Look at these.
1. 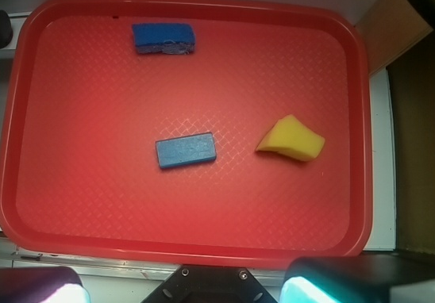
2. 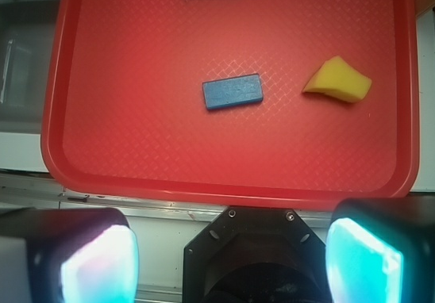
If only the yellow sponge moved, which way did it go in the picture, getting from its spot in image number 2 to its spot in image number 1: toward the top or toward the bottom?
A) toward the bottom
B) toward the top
A)
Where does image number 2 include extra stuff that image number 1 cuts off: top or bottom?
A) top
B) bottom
B)
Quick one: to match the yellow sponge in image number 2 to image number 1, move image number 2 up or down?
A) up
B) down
B)
